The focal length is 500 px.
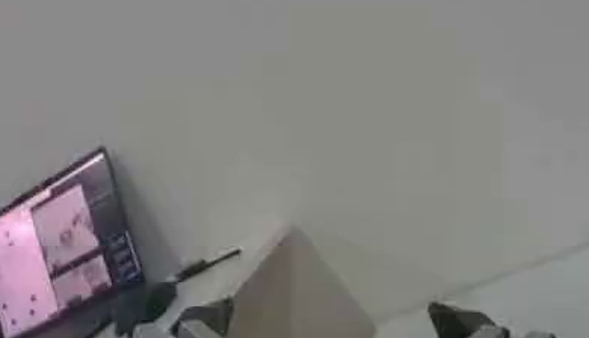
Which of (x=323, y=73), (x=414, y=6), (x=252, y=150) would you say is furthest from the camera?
(x=252, y=150)

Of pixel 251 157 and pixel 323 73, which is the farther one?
pixel 251 157

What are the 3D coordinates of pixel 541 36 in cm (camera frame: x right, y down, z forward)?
(30.4, -16.2, 60.8)

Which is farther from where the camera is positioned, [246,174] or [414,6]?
[246,174]

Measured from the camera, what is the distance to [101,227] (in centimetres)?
82.2

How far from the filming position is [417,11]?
0.64 metres

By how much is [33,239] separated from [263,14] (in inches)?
22.38

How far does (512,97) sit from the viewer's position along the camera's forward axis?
2.076 ft

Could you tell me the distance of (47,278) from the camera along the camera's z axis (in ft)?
2.84

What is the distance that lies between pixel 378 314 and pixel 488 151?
300mm

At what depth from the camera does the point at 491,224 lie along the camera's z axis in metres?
0.68

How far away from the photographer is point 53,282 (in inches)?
33.81

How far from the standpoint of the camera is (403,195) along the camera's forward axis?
2.317 feet

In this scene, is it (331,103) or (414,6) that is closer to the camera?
(414,6)

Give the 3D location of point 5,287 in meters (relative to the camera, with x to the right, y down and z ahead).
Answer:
(-0.526, 0.216, 0.909)

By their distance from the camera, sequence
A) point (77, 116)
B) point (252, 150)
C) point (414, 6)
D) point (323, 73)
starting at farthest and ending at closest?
point (77, 116), point (252, 150), point (323, 73), point (414, 6)

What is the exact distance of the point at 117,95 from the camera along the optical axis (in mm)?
808

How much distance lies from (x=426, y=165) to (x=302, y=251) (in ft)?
0.77

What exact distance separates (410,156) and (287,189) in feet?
0.62

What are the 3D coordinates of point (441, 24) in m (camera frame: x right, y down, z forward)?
(0.189, -0.185, 0.639)

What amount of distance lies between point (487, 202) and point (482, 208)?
0.01 meters

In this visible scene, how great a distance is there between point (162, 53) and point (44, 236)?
0.39 m

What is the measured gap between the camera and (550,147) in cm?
63.3
